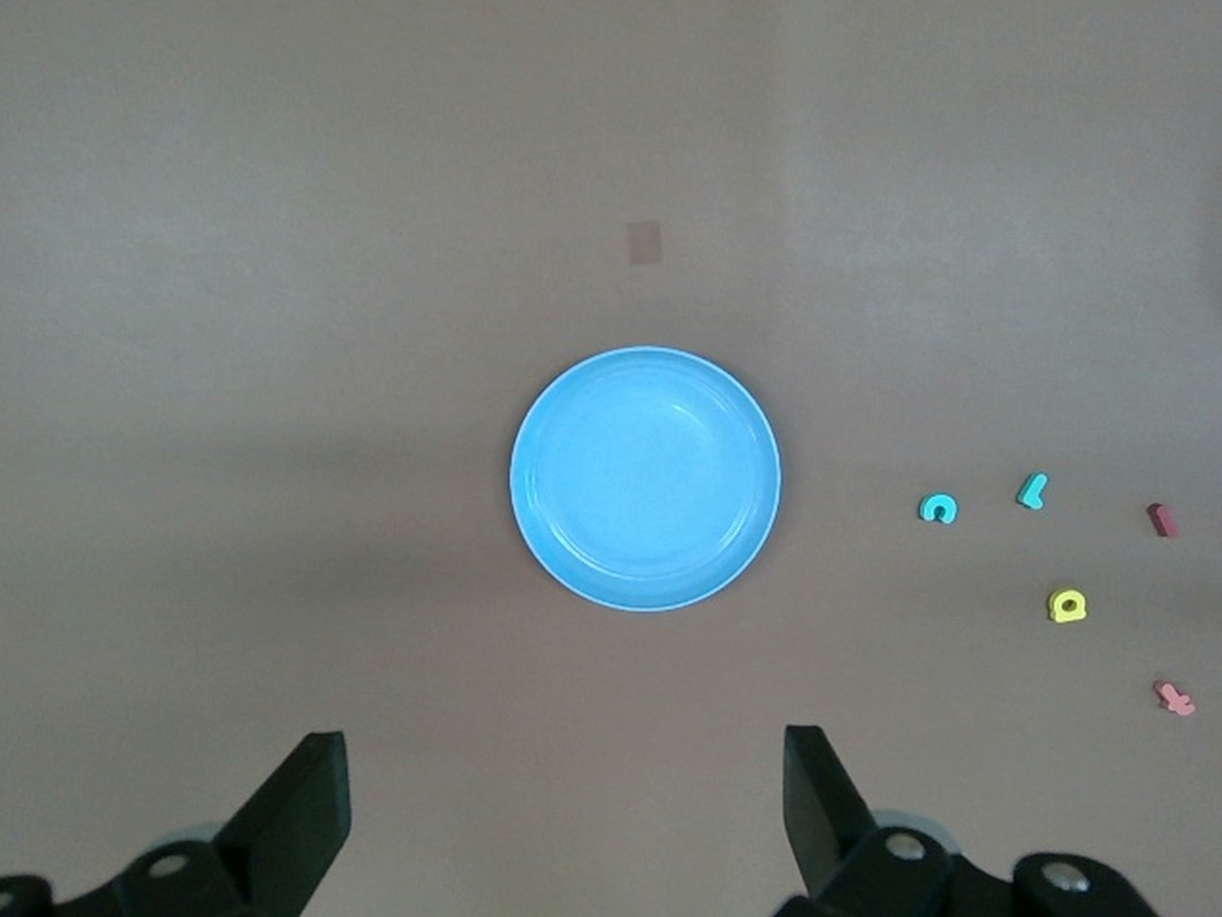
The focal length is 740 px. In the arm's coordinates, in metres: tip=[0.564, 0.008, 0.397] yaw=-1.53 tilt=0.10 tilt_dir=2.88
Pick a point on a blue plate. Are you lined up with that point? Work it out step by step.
Blue plate: pixel (646, 459)
Spot straight below the gripper: (619, 452)
Offset right in the picture ≈ 0.020 m
Offset up in the picture ≈ -0.006 m
Picture right, in the arm's axes = (cos(yaw), sin(yaw)) = (cos(-1.53), sin(-1.53)) = (0.041, -0.999)
Picture up, in the arm's axes = (-sin(yaw), cos(yaw)) = (0.999, 0.041)
Move = offset right * picture right + offset up * picture up = 0.020 * (0.041, -0.999) + (-0.006) * (0.999, 0.041) = (-0.005, -0.020) m
Target = tip + move = (0.564, 0.008) + (-0.005, -0.020) = (0.559, -0.012) m
Distance to move = sqrt((-0.005)^2 + (-0.020)^2) = 0.021 m
Lined up (within 0.02 m)? 0.021 >= 0.02, so no
